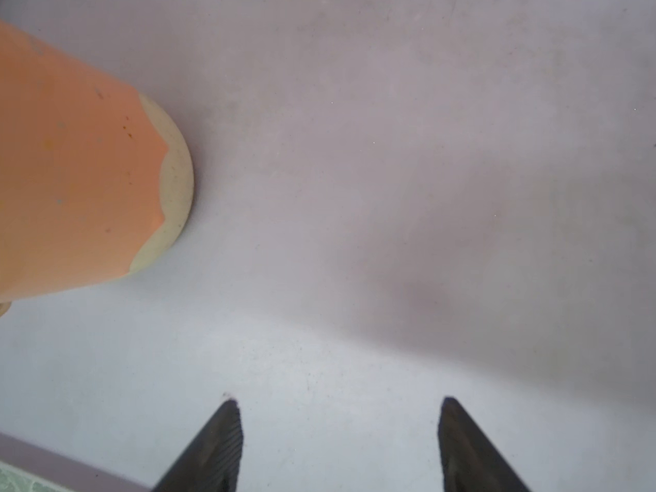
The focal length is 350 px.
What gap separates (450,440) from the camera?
92mm

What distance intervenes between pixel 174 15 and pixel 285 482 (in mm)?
229

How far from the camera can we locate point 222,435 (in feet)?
0.28

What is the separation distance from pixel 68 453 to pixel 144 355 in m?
0.08

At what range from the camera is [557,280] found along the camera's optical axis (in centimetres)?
14.2

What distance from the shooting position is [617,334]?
0.14 metres

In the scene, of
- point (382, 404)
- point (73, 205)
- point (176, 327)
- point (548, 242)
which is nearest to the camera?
point (73, 205)

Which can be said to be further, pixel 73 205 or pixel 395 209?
pixel 395 209

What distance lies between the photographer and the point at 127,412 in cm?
19.8

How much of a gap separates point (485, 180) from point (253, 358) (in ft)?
0.44

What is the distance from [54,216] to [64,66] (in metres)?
0.05

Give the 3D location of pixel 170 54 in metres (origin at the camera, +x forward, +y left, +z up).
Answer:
(0.180, 0.083, 0.095)

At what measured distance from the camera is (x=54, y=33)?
198mm

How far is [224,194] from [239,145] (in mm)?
24

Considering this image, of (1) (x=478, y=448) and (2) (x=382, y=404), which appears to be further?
(2) (x=382, y=404)

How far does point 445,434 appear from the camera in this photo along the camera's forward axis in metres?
0.09

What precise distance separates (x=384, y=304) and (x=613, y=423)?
0.10 m

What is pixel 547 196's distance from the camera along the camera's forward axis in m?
0.14

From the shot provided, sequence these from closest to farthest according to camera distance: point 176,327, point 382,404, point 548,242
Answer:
1. point 548,242
2. point 382,404
3. point 176,327

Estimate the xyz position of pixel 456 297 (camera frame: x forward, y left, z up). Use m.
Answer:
(0.152, -0.056, -0.020)

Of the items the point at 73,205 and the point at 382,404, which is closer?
the point at 73,205

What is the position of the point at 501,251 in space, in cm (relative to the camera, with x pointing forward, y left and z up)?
(14.7, -7.4, -0.2)

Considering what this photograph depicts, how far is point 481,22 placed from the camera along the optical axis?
5.61 inches
